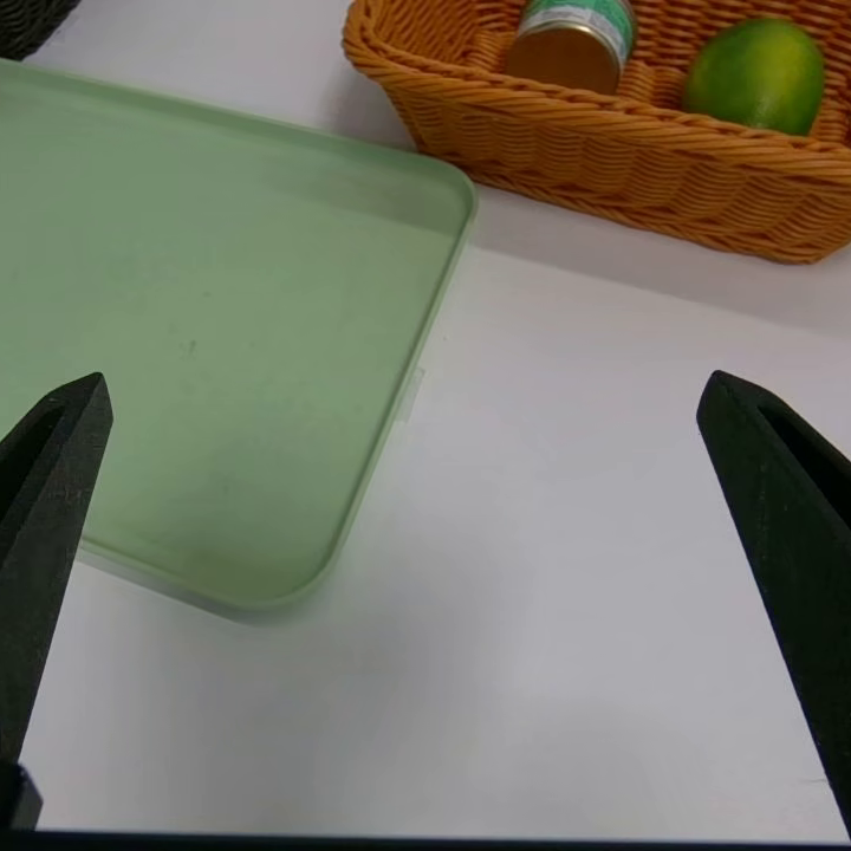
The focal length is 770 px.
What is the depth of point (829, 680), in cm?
9.3
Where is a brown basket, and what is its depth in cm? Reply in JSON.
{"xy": [768, 193], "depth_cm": 35.2}
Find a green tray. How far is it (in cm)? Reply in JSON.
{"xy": [38, 228], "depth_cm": 42.6}
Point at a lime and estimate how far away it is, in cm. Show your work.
Pixel: (758, 66)
Endpoints: (698, 56), (823, 86)
Span in the image = √((823 - 698)² + (86 - 56)²) = 129 px
True span ≈ 6.1 cm
Depth = focal length · true span / span in the image = 770 · 6.1 / 129 = 36.4 cm
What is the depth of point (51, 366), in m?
0.376
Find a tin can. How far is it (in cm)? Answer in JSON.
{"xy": [573, 43], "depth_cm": 40.3}
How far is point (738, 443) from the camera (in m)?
0.118
